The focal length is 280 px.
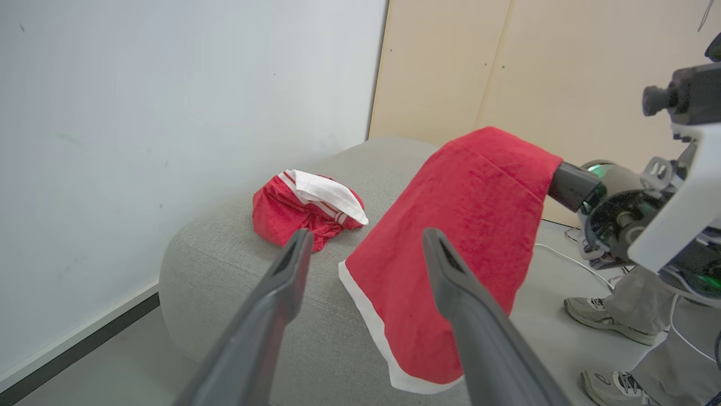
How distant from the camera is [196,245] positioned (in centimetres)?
42.6

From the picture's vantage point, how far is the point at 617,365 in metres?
0.731

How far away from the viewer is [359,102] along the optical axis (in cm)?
142.3

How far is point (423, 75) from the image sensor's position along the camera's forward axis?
125.3 cm

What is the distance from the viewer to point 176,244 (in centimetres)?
43.8

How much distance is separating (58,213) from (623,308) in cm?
135.9

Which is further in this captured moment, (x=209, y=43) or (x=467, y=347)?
(x=209, y=43)

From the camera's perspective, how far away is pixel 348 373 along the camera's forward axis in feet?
1.129

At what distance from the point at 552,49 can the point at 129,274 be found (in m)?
1.685

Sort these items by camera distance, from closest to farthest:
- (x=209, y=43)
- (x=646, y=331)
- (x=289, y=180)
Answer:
(x=289, y=180) < (x=209, y=43) < (x=646, y=331)

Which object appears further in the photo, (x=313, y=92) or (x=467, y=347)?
(x=313, y=92)

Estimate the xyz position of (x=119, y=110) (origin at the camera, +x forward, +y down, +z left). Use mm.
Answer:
(490, -196, 452)

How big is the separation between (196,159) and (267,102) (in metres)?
0.295

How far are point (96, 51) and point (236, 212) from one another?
35.7 centimetres

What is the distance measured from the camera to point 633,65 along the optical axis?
3.443ft

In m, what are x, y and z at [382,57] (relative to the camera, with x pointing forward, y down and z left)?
(1.291, -0.753, -0.099)

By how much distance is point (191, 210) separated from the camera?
27.79 inches

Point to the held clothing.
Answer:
(462, 236)
